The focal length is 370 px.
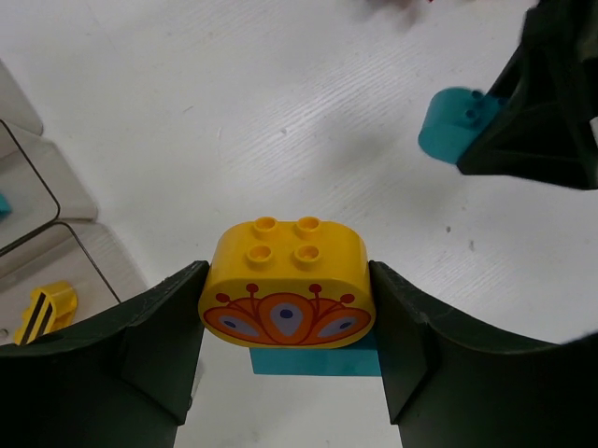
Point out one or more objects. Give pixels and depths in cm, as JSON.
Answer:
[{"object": "yellow brick", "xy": [285, 266], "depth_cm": 12.1}, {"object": "teal block", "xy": [314, 359], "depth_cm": 14.7}]

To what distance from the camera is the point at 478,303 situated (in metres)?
0.34

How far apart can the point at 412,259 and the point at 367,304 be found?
22.1 centimetres

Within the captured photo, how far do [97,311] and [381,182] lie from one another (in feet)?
0.87

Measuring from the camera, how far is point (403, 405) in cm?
9.8

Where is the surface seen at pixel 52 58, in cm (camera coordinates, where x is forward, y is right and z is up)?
(29.3, -20.1, 13.8)

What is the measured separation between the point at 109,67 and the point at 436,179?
0.975 ft

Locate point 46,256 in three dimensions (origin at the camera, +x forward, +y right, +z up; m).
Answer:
(0.293, -0.207, -0.022)

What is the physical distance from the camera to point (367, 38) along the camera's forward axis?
32.5 centimetres

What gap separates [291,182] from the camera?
0.32 meters

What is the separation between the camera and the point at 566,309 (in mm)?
352

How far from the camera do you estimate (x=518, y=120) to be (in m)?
0.18

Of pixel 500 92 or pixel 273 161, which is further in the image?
pixel 273 161

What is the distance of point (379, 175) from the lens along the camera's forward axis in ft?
1.07

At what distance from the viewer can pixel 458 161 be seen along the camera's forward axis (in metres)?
0.24

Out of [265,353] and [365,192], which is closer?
[265,353]

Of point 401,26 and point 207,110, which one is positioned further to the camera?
point 401,26

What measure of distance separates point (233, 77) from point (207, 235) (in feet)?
0.45
